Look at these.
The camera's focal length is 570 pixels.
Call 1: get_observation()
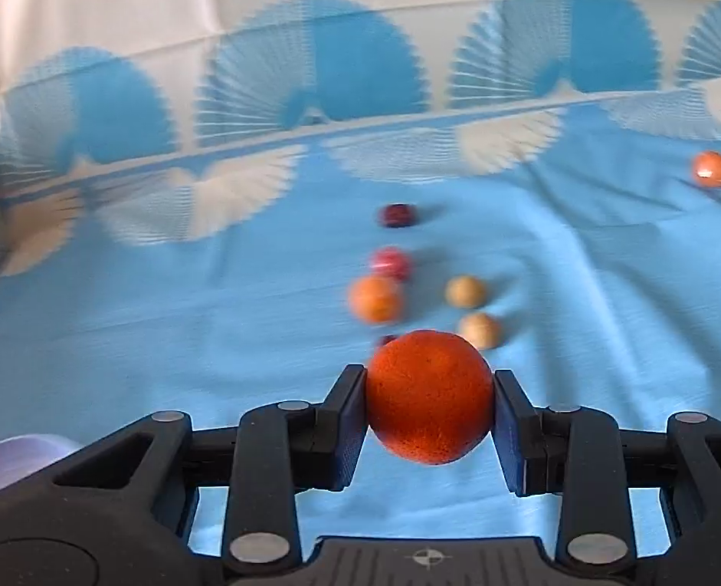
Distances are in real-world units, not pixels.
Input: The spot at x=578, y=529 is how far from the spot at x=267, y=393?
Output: roughly 0.358 m
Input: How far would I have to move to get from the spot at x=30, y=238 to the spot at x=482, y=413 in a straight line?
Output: roughly 0.711 m
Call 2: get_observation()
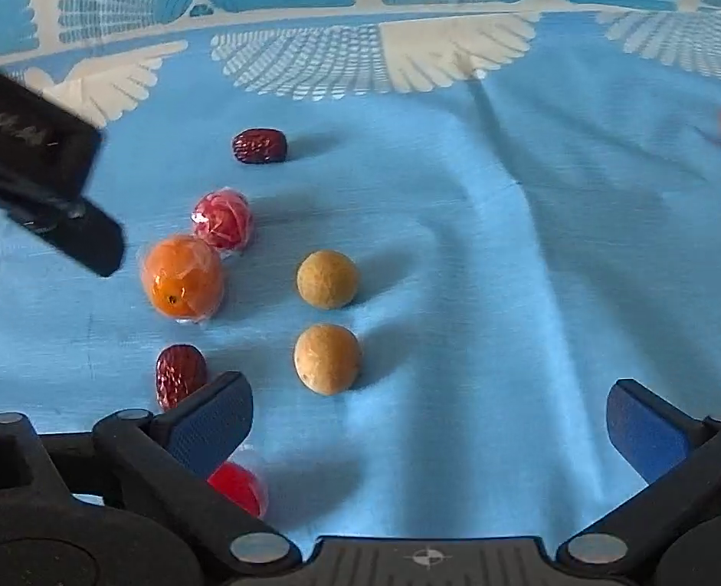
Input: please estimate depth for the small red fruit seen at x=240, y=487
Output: roughly 0.180 m
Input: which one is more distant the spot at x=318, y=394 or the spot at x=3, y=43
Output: the spot at x=3, y=43
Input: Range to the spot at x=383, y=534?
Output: roughly 0.180 m
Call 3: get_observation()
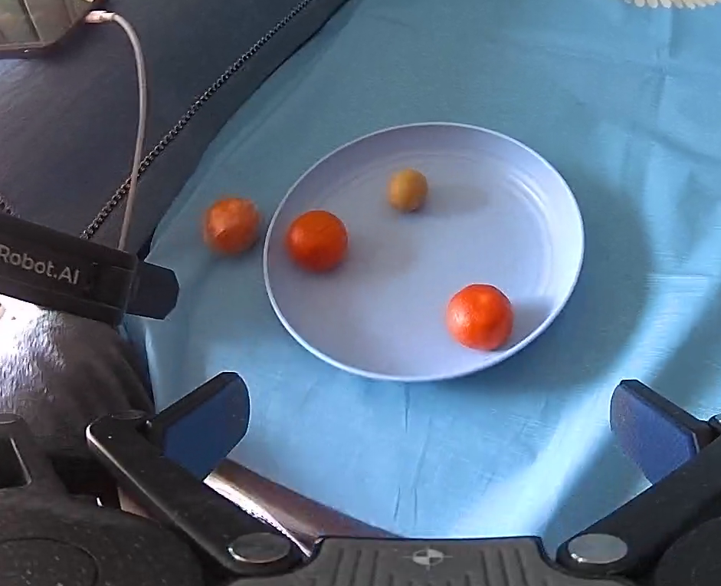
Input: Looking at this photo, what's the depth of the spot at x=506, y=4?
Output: roughly 0.505 m
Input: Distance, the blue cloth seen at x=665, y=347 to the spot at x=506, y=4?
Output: roughly 0.388 m
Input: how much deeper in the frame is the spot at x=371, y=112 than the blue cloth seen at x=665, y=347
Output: roughly 0.162 m
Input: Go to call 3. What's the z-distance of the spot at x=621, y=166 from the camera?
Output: roughly 0.373 m
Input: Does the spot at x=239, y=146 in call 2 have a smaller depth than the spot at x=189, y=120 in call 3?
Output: yes
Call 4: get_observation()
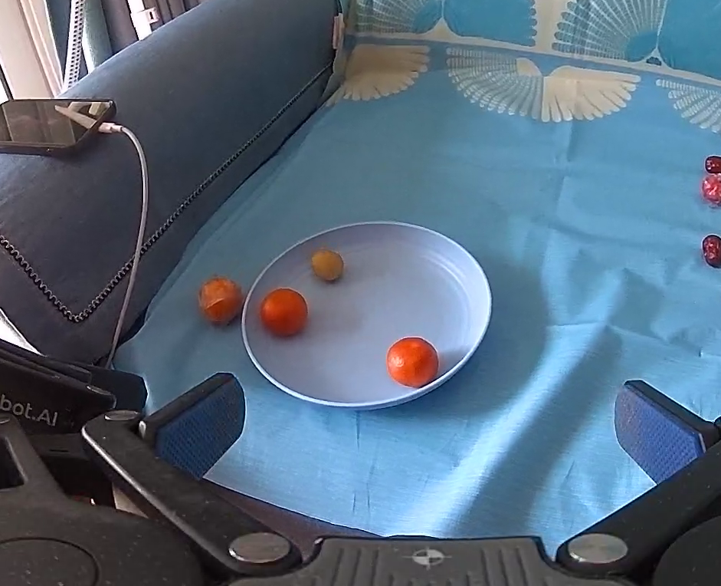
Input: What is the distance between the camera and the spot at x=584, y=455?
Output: roughly 0.349 m
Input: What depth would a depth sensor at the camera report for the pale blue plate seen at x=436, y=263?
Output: roughly 0.489 m
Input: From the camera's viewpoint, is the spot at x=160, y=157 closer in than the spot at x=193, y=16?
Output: yes
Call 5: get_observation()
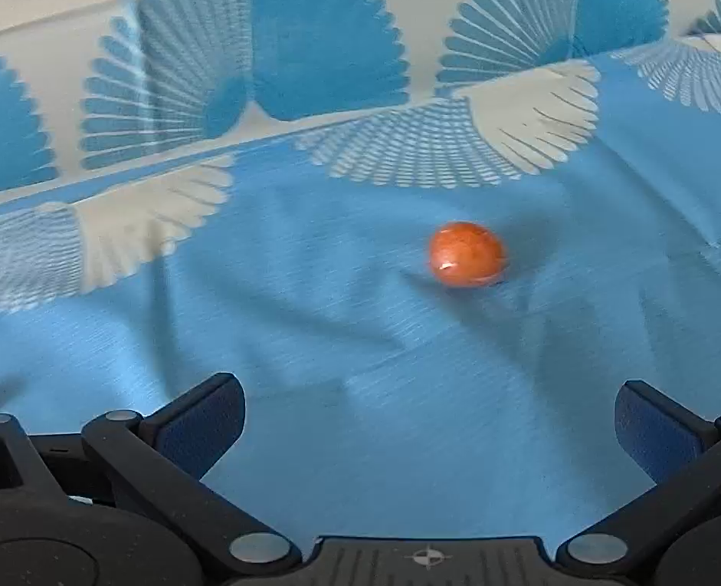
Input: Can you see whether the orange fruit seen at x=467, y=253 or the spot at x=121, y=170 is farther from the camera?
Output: the spot at x=121, y=170
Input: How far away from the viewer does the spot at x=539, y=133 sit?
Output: roughly 0.396 m
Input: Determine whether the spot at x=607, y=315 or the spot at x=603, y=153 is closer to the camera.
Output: the spot at x=607, y=315
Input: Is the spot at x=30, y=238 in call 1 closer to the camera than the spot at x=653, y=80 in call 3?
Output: no
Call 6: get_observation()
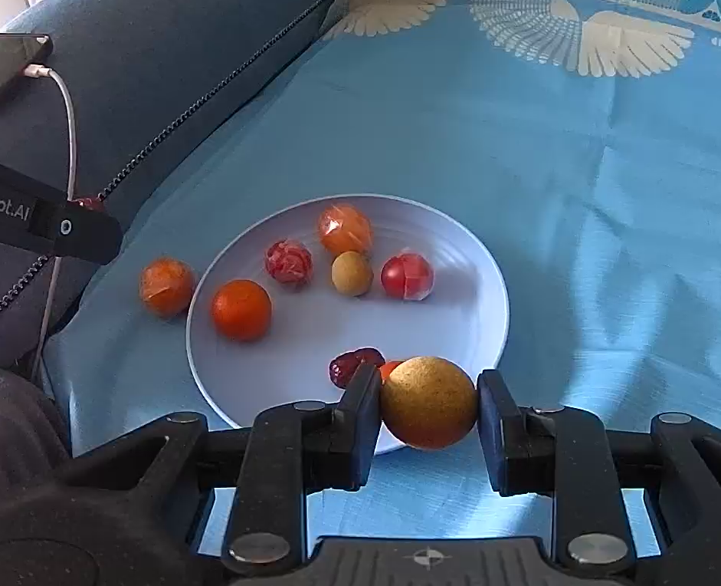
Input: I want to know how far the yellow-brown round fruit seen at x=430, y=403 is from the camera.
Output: roughly 0.126 m
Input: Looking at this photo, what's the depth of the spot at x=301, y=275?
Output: roughly 0.373 m
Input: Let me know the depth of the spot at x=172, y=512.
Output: roughly 0.073 m
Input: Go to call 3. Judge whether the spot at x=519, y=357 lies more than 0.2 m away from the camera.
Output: yes
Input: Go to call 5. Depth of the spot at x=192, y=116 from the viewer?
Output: roughly 0.419 m
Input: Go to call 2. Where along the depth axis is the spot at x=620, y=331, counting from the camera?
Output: roughly 0.215 m
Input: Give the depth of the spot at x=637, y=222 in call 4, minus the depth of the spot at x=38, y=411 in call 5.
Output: 0.236 m
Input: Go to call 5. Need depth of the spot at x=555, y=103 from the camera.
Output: roughly 0.415 m
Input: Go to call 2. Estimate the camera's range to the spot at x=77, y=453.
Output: roughly 0.086 m
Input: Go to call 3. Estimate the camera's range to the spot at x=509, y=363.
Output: roughly 0.312 m
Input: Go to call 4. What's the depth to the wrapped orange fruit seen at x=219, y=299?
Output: roughly 0.468 m
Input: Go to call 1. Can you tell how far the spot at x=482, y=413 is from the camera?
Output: roughly 0.126 m
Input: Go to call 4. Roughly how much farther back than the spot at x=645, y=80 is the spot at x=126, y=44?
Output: roughly 0.350 m
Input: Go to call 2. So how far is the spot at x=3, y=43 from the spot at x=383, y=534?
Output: roughly 0.540 m
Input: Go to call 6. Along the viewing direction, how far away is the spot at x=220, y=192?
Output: roughly 0.445 m
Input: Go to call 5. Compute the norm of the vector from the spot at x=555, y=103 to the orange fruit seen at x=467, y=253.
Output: roughly 0.208 m
